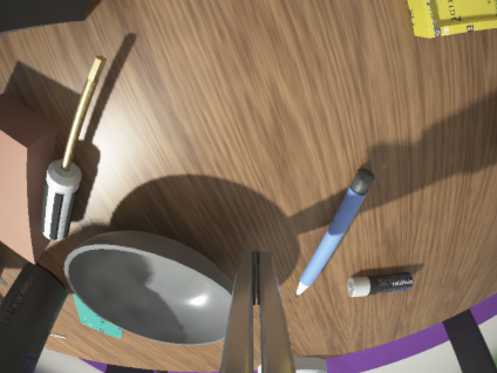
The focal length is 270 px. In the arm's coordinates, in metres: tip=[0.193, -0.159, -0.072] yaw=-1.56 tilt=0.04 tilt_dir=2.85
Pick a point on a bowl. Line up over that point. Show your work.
Bowl: pixel (151, 287)
Where the gripper would land: (255, 240)
Offset right in the image: about -0.078 m
Offset up in the image: about -0.051 m
Image right, in the arm's axes = (cos(yaw), sin(yaw)) = (cos(-1.56), sin(-1.56)) = (0.011, -1.000)
Image up, in the arm's axes = (-sin(yaw), cos(yaw)) = (1.000, 0.011)
Move = offset right * image right + offset up * image up = -0.078 * (0.011, -1.000) + (-0.051) * (1.000, 0.011) = (-0.052, 0.077) m
Goal = tip + move = (0.193, -0.159) + (-0.052, 0.077) = (0.141, -0.082) m
Distance to move = sqrt((-0.052)^2 + 0.077^2) = 0.093 m
Already lined up (within 0.02 m)? 0.093 >= 0.02, so no
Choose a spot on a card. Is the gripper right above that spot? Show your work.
Card: pixel (95, 320)
Where the gripper would land: (255, 240)
Offset right in the image: about -0.180 m
Offset up in the image: about -0.147 m
Image right, in the arm's axes = (cos(yaw), sin(yaw)) = (cos(-1.56), sin(-1.56)) = (0.011, -1.000)
Image up, in the arm's axes = (-sin(yaw), cos(yaw)) = (1.000, 0.011)
Move = offset right * image right + offset up * image up = -0.180 * (0.011, -1.000) + (-0.147) * (1.000, 0.011) = (-0.149, 0.178) m
Goal = tip + move = (0.193, -0.159) + (-0.149, 0.178) = (0.044, 0.019) m
Distance to move = sqrt((-0.149)^2 + 0.178^2) = 0.232 m
Lined up (within 0.02 m)? 0.232 >= 0.02, so no
